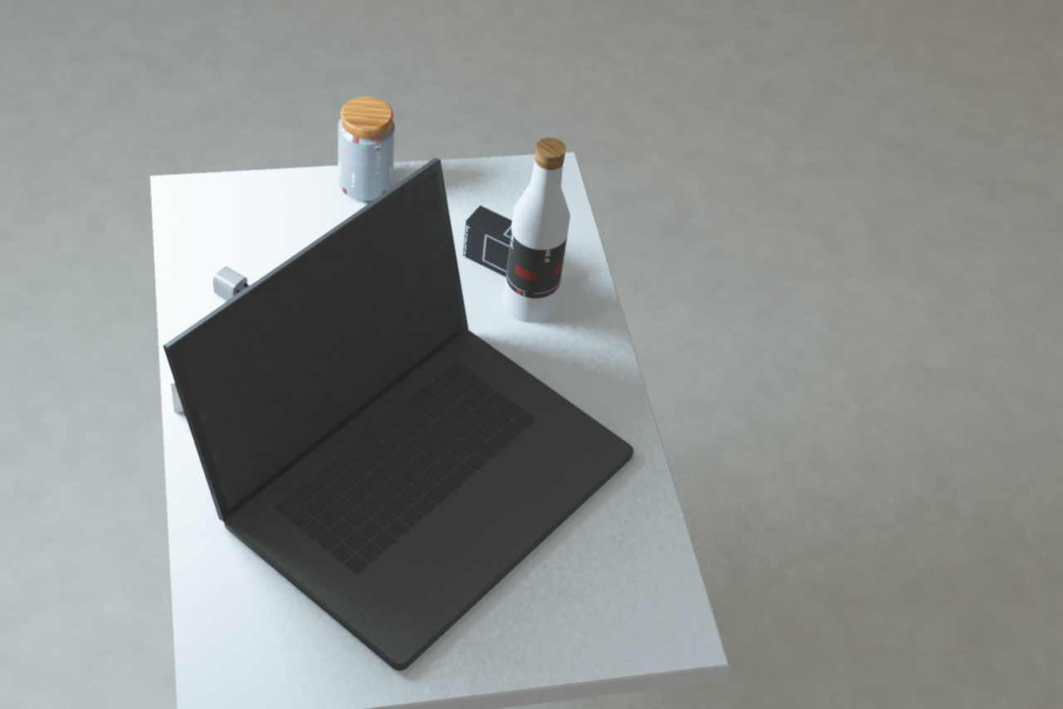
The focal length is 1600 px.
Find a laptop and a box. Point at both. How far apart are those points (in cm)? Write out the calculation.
Laptop: at (381, 427), depth ≈ 162.6 cm
Box: at (487, 239), depth ≈ 177.2 cm
Offset in the image plane ≈ 22.8 cm
Depth offset = 177.2 − 162.6 = 14.6 cm
Straight-line distance = √(offset in the image plane² + depth offset²) = √(22.8² + 14.6²) = 27.1 cm
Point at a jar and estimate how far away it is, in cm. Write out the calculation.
Location: (365, 149)
Edge pixels: (338, 148), (393, 149)
Span in pixels = √((393 − 338)² + (149 − 148)²) = 55 px
Actual span ≈ 6.2 cm
Distance = focal length × actual span ÷ span in pixels = 1600 × 6.2 ÷ 55 = 180.4 cm
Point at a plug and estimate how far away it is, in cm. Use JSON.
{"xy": [228, 282], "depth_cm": 171.4}
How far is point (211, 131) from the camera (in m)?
3.26
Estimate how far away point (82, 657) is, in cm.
245.6
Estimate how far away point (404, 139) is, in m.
3.30
